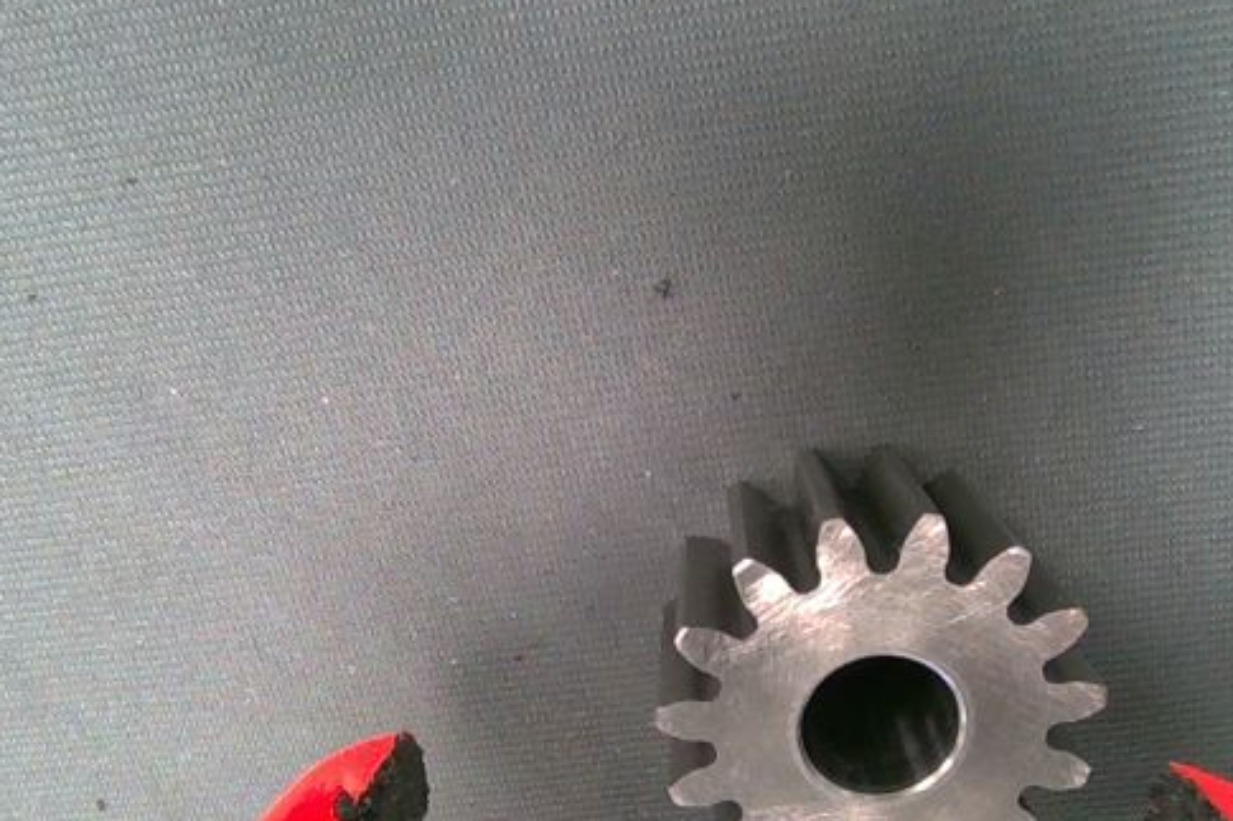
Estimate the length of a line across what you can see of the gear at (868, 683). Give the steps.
True size ≈ 3.7 cm
Opposite edges: (739, 808), (1014, 543)
Apparent size = √((1014 − 739)² + (808 − 543)²) = 382 px
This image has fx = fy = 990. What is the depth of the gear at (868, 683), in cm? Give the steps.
Distance = focal length × true size / apparent size = 990 × 3.7 / 382 = 9.6 cm
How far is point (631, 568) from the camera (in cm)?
11.3
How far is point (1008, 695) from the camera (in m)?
0.096
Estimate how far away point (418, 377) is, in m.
0.105
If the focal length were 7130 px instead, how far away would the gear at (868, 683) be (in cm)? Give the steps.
Distance = focal length × true size / apparent size = 7130 × 3.7 / 382 = 69.1 cm
